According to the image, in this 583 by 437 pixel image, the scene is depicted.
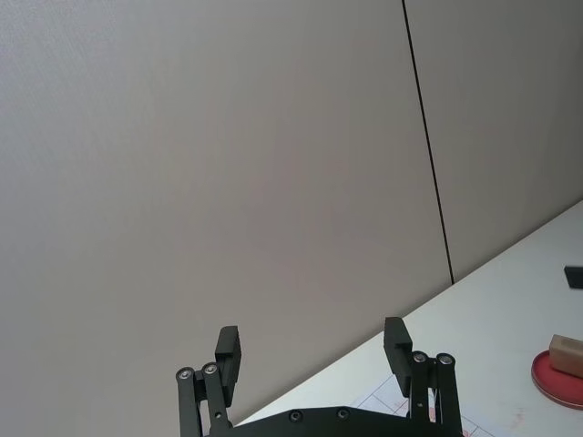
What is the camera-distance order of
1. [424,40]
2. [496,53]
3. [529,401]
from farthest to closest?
[496,53], [424,40], [529,401]

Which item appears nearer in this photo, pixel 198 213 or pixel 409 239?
pixel 198 213

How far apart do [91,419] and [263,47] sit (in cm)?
41.4

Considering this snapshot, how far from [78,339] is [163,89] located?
0.815 ft

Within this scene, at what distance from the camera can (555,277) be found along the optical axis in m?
0.495

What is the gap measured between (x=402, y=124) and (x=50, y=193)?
40.9cm

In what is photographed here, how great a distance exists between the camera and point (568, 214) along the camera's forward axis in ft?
2.166

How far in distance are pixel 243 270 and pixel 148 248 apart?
10.4cm

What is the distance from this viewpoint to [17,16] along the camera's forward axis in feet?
0.924

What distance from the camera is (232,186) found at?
0.382 metres

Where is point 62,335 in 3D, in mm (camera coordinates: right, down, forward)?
(-210, 106, 327)

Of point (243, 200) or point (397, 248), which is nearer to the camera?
point (243, 200)

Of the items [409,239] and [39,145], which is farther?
[409,239]

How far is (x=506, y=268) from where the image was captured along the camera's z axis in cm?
54.1

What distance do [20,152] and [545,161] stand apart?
30.29 inches

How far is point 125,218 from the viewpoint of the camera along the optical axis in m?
0.337

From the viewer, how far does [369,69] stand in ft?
1.449

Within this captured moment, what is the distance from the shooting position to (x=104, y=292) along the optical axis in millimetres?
339

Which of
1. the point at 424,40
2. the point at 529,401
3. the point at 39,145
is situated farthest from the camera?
the point at 424,40

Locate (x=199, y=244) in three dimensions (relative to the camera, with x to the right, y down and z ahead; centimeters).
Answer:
(-9.5, 2.5, 37.4)

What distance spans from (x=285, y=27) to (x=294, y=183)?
168 millimetres

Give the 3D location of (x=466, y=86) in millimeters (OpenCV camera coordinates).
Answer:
(260, -198, 524)

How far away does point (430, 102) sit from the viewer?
49.6cm
